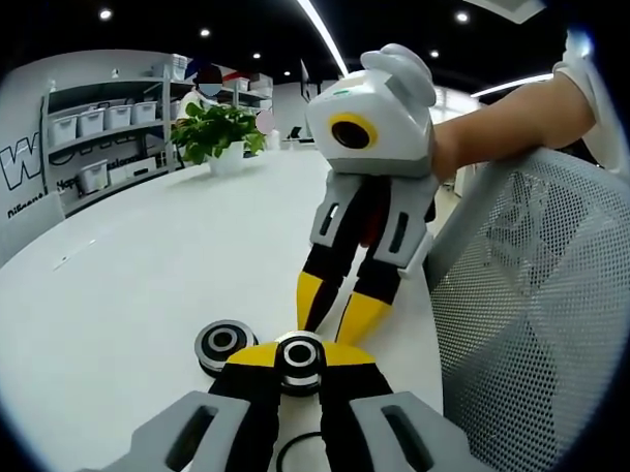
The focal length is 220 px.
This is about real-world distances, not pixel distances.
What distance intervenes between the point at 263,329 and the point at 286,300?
0.127 ft

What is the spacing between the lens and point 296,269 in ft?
0.758

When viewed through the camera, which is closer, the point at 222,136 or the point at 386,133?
the point at 386,133

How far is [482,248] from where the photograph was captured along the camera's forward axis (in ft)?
0.585

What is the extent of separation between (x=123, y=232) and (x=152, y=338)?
1.069 ft

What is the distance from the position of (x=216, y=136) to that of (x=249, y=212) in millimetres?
467

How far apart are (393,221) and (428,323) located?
0.327 ft

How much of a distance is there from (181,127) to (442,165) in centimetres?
80.9

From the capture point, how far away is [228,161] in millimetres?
740

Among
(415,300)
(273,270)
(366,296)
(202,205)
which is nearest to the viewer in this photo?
(366,296)

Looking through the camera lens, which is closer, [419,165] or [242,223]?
[419,165]

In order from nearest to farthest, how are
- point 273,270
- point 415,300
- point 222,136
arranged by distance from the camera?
1. point 415,300
2. point 273,270
3. point 222,136

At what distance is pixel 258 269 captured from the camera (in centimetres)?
22.8

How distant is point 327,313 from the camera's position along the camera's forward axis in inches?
6.82

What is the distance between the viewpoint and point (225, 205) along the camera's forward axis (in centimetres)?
43.3

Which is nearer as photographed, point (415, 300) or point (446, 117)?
point (415, 300)

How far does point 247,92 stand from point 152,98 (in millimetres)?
1831

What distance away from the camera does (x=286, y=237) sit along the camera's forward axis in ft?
0.979

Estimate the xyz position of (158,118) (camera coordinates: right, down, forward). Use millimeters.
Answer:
(-1827, -1429, 1820)

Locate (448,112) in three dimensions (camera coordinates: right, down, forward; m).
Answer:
(3.626, -3.380, 4.403)

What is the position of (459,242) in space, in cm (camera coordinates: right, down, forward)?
(16.9, 0.6, 21.5)

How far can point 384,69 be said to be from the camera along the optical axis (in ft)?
0.311

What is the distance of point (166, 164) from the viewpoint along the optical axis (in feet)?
7.239
